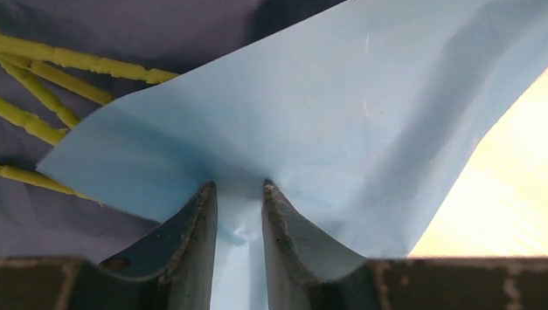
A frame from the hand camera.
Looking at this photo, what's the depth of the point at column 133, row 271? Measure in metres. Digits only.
0.067
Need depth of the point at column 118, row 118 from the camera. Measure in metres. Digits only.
0.127
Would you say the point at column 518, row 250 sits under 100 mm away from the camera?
nope
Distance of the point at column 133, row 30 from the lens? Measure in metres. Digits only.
0.124
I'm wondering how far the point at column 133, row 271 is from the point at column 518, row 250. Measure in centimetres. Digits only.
20.0
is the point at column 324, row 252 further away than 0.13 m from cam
nope
